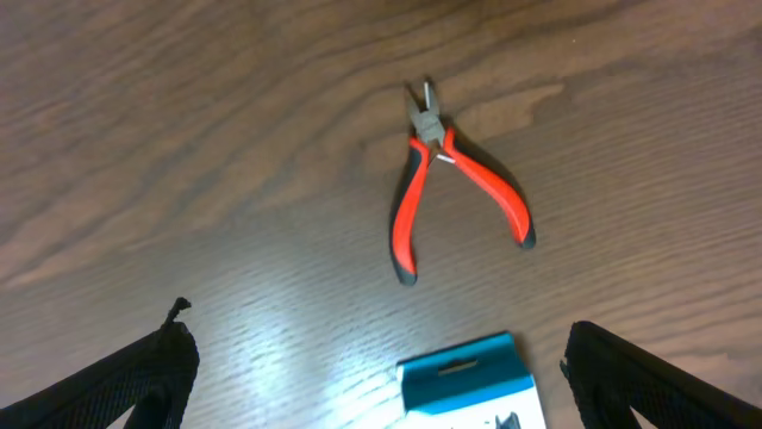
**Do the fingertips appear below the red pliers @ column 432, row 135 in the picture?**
Yes.

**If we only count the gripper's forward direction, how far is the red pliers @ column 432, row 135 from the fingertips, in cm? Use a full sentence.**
The forward offset of the red pliers @ column 432, row 135 from the gripper's fingertips along the approach axis is 13.2 centimeters.

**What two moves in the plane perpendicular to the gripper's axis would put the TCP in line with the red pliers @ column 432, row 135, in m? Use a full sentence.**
In the gripper's frame, pointing the fingers straight at the red pliers @ column 432, row 135 calls for a shift of 0.029 meters to the right and 0.023 meters up.

